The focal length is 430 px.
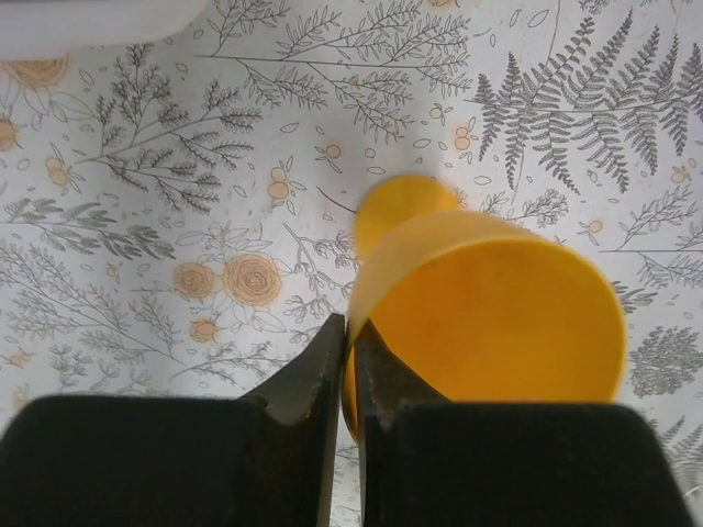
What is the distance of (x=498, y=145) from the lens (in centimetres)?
25.9

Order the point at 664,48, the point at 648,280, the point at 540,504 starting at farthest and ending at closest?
the point at 648,280 → the point at 664,48 → the point at 540,504

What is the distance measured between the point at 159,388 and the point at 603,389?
30.3cm

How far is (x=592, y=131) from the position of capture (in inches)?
10.06

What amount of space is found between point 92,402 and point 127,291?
0.968ft

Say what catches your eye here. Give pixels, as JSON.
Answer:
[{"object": "upright orange glass", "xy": [483, 320]}]

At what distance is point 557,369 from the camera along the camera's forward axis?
15.5 centimetres

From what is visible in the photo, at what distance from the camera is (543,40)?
9.36 inches

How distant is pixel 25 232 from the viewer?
11.04 inches

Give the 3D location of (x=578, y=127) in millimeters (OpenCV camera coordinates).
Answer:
(135, -85, 255)

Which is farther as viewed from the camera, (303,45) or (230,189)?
(230,189)

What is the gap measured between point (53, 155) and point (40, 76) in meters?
0.045

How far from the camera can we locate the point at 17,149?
0.261m

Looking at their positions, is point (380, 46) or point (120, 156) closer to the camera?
point (380, 46)

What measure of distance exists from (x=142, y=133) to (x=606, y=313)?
261 mm

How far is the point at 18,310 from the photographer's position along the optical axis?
0.991 ft

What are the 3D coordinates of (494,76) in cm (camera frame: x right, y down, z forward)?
(8.1, -11.2, 24.5)

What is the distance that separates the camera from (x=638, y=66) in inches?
9.54
